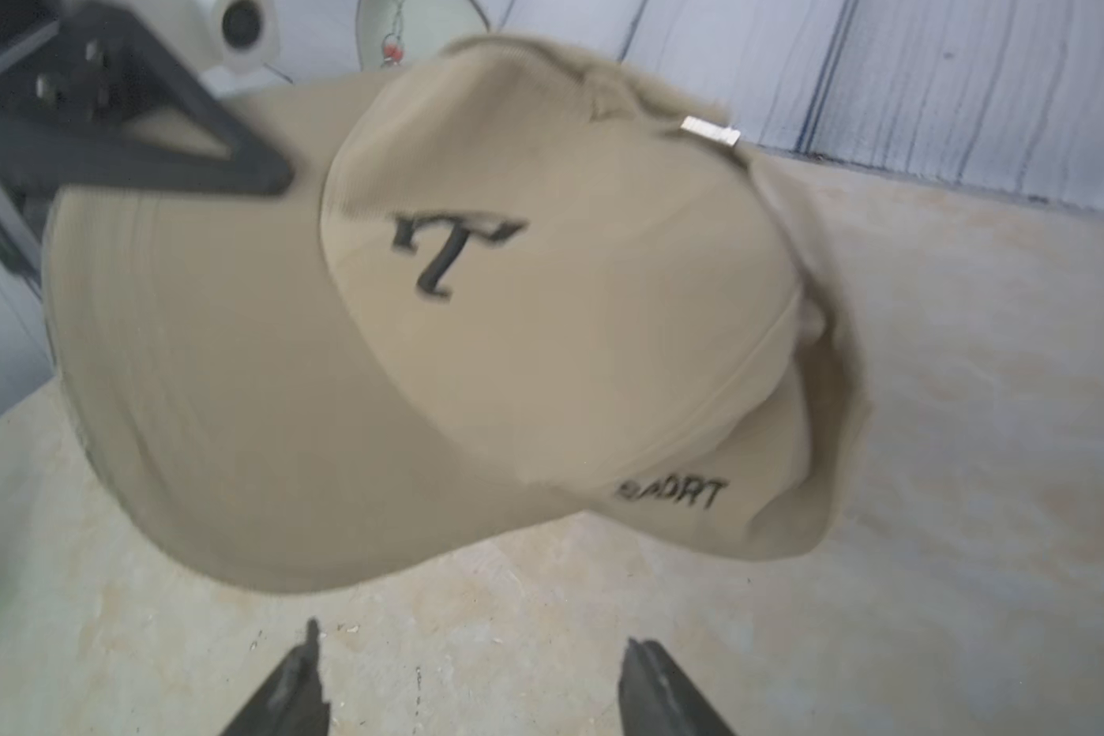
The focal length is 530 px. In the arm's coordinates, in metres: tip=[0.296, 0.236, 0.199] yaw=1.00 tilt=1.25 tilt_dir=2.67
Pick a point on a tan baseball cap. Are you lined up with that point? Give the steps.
Tan baseball cap: at (527, 320)
Spot straight below the gripper: below the picture
Error right in the picture ~ 0.012 m
Error up in the picture ~ 0.084 m
Picture right, in the arm's axes = (cos(yaw), sin(yaw)) = (cos(1.00), sin(1.00)) = (0.540, 0.841)
Picture up, in the arm's axes = (-sin(yaw), cos(yaw)) = (-0.841, 0.540)
Move = error right * picture right + error up * picture up = 0.012 * (0.540, 0.841) + 0.084 * (-0.841, 0.540) = (-0.064, 0.055) m
Target = tip + move = (0.296, 0.236) + (-0.064, 0.055) = (0.232, 0.291) m
Distance to move = sqrt((-0.064)**2 + 0.055**2) = 0.084 m
Lined up (within 0.02 m)? 0.084 >= 0.02, so no
